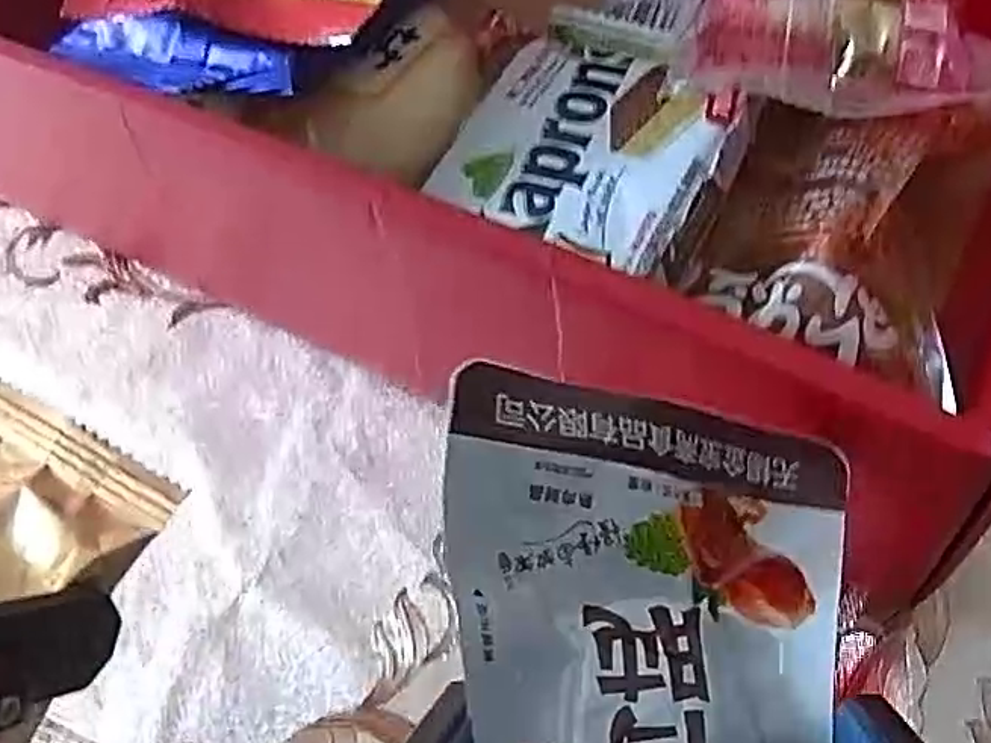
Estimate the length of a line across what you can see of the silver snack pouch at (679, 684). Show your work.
Actual span ≈ 4.5 cm
Opposite edges: (465, 679), (833, 689)
Span in the image = √((833 - 465)² + (689 - 679)²) = 368 px
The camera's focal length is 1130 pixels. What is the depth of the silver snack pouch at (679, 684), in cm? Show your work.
Depth = focal length · actual span / span in the image = 1130 · 4.5 / 368 = 13.8 cm
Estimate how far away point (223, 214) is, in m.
0.217
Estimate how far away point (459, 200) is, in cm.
22.9
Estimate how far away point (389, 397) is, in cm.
24.8
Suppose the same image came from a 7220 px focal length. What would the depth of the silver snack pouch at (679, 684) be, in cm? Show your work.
Depth = focal length · actual span / span in the image = 7220 · 4.5 / 368 = 88.3 cm
